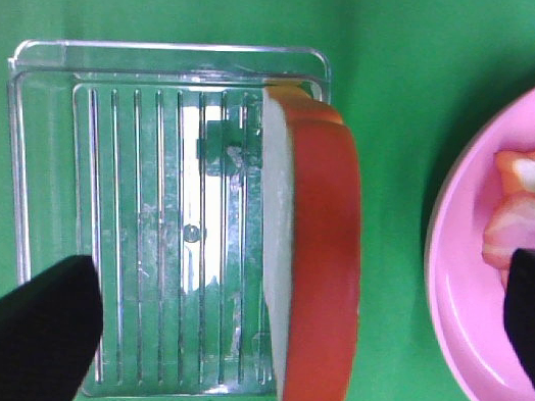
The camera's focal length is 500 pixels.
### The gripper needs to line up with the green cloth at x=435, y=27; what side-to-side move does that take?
From here, 7.2 cm right.

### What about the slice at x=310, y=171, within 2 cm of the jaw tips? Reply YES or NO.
NO.

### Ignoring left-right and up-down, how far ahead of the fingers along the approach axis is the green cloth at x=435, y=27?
Around 17.0 cm forward.

